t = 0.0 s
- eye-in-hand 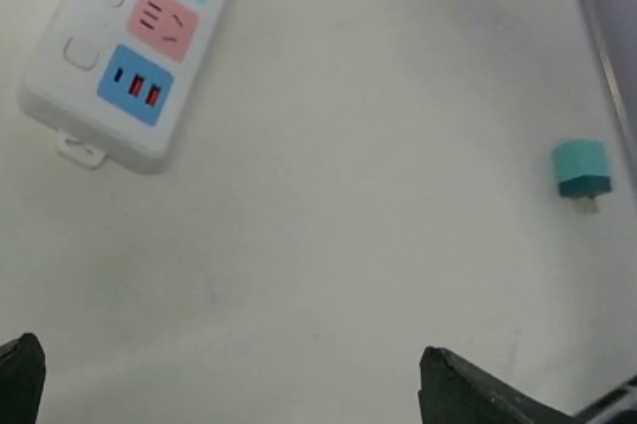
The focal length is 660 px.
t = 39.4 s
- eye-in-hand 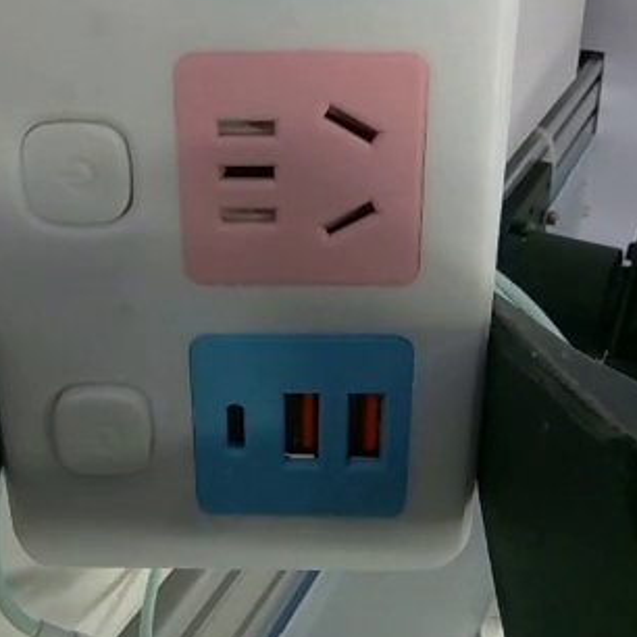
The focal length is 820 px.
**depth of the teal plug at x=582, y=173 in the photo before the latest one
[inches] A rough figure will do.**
21 in.

